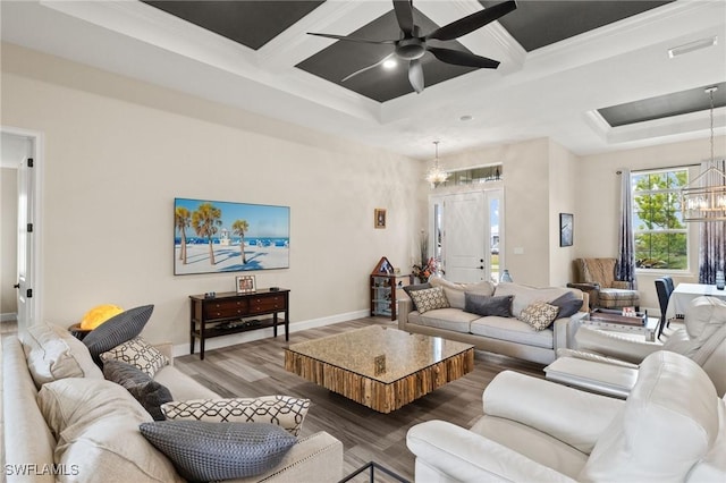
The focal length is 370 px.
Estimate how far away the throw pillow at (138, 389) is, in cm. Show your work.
Edges: (103, 365), (165, 419)
Real size ≈ 36.1 cm
Size in the image = √((165 − 103)² + (419 − 365)²) = 82 px
Depth = focal length × real size / size in the image = 370 × 36.1 / 82 = 162.9 cm
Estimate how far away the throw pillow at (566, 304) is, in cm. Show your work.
Edges: (556, 317), (583, 300)
Real size ≈ 33.0 cm
Size in the image = √((583 − 556)² + (317 − 300)²) = 32 px
Depth = focal length × real size / size in the image = 370 × 33.0 / 32 = 381.6 cm
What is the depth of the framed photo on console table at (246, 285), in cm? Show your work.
Edges: (235, 284), (256, 284)
Real size ≈ 27.8 cm
Size in the image = 256 − 235 = 21 px
Depth = focal length × real size / size in the image = 370 × 27.8 / 21 = 489.8 cm
